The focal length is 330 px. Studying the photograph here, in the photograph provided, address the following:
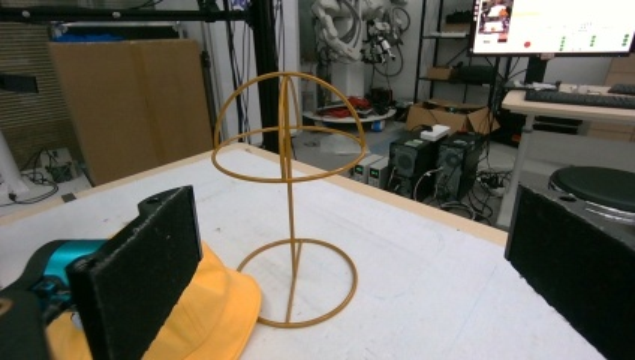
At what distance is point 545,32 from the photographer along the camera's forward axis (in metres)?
1.439

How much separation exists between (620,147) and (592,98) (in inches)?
16.98

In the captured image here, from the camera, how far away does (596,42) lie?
1355 millimetres

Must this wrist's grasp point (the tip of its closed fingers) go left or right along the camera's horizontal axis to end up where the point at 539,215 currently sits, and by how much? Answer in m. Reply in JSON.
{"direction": "right", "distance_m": 0.043}

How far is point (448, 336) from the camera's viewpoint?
1.118 feet

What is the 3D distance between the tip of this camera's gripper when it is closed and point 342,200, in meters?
0.500

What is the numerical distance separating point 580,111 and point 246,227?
4.300 feet

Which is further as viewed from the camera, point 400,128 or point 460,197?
point 400,128

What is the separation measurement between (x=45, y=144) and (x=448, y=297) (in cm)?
285.7

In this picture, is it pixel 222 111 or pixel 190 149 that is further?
pixel 190 149

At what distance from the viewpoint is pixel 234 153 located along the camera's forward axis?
84.9 centimetres

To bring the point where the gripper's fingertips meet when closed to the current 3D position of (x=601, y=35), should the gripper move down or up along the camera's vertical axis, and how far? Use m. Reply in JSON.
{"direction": "up", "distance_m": 0.602}

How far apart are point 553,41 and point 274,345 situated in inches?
68.47

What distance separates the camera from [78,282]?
0.053 metres

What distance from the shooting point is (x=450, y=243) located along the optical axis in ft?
1.585

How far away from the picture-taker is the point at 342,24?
10.215 ft

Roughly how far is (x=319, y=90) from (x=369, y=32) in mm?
774

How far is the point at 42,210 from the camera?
617 mm

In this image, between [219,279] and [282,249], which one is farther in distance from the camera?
[282,249]

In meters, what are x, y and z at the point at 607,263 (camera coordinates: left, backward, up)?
(-0.054, -0.060, -0.016)

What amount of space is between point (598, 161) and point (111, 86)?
2572mm

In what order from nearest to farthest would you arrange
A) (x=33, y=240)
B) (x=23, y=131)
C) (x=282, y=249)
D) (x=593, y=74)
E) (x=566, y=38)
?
(x=282, y=249)
(x=33, y=240)
(x=566, y=38)
(x=23, y=131)
(x=593, y=74)

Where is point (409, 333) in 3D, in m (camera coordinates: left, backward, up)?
(-0.098, -0.344, -0.164)

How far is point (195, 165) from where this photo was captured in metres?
0.777

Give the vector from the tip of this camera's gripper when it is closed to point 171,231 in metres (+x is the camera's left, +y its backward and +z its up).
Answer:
(0.044, 0.034, -0.006)

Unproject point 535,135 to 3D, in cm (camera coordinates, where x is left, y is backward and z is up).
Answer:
(-117.1, -173.6, 23.3)

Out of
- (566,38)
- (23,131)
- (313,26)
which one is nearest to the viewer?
(566,38)
